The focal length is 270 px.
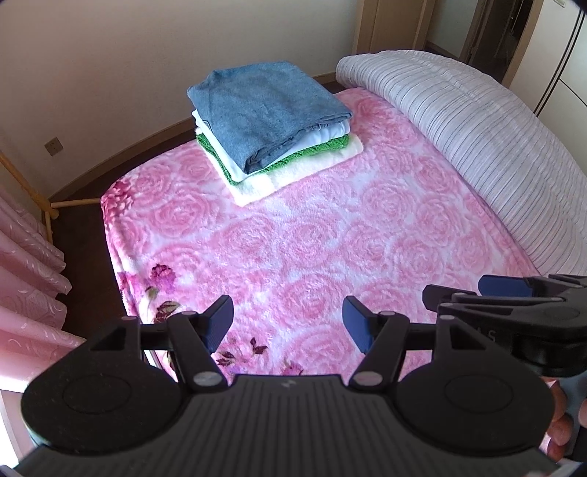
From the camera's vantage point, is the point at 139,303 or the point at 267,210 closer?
the point at 139,303

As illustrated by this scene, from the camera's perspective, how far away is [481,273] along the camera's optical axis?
52.5 cm

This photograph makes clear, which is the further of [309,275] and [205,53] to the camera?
[205,53]

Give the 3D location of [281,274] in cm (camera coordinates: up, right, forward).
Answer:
(-7.1, -1.4, 49.3)

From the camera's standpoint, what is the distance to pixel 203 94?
18.60 inches

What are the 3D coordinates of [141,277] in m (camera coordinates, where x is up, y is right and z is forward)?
(-0.080, -0.278, 0.458)

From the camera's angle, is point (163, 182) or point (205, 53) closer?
point (163, 182)

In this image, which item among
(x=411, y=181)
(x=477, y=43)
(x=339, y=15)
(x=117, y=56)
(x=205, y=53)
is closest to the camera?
(x=411, y=181)

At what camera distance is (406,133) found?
2.327ft

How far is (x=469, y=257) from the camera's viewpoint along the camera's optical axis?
54.3 cm

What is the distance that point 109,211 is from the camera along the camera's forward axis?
52.0cm

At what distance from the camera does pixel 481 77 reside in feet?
2.333

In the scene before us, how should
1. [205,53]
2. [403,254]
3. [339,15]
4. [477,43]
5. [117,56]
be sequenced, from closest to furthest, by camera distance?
1. [403,254]
2. [117,56]
3. [205,53]
4. [339,15]
5. [477,43]

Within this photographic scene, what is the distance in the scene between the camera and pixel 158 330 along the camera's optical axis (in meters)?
0.086

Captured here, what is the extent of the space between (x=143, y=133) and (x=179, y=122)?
0.223 meters

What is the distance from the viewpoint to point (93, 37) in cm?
71.9

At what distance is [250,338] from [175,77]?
1354 millimetres

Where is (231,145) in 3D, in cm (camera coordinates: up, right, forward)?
(14.9, -9.7, 43.3)

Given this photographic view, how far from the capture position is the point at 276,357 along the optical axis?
419mm

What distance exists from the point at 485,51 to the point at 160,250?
4.021 metres

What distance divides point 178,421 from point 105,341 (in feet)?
0.149

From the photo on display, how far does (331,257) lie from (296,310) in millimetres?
125

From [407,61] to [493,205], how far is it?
21.12 inches
